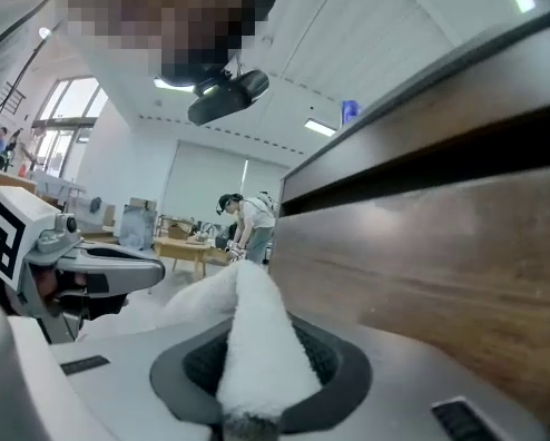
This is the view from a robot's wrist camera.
At what distance from the camera does the spot at 282,80 appear? Answer in a sentence.
Judging by eye, the spot at 282,80 is 7.1 ft from the camera.
At what distance from the camera does the spot at 186,223 appear? Answer in a sentence.
Judging by eye, the spot at 186,223 is 12.0 ft from the camera.
At what distance from the camera does the spot at 408,255 appear? Answer in a sentence.
Judging by eye, the spot at 408,255 is 0.3 ft from the camera.
At what distance from the camera does the spot at 182,277 appear? Answer in a sentence.
Judging by eye, the spot at 182,277 is 6.1 ft from the camera.
